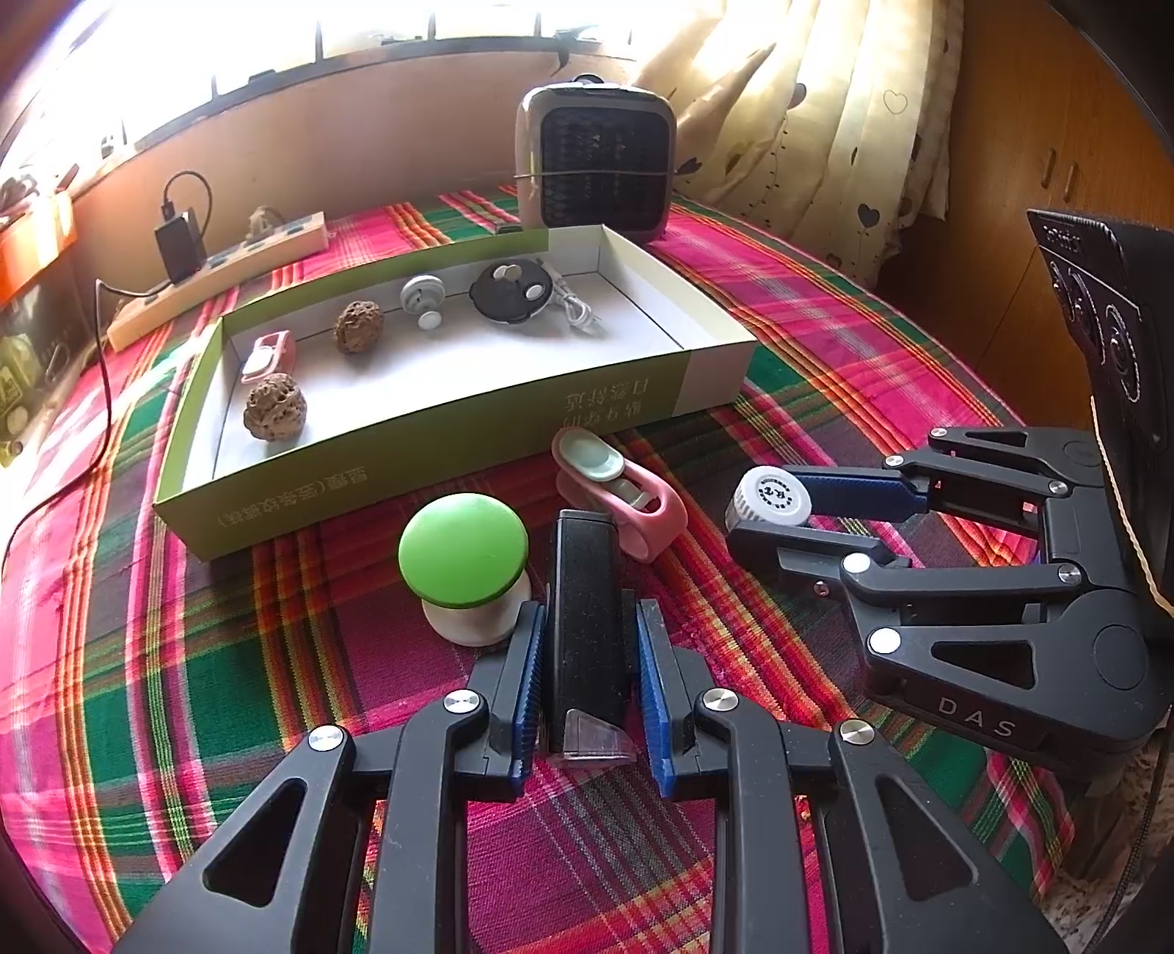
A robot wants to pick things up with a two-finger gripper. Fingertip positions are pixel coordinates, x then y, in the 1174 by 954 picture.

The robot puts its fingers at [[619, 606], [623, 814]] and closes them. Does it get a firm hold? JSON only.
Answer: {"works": false, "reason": "misses"}

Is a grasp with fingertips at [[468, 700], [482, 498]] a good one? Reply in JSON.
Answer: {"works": true}

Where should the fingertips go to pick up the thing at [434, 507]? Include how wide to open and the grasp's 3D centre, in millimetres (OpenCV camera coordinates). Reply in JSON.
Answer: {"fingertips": [[384, 614], [563, 561]], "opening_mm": 56, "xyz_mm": [-33, 26, 128]}

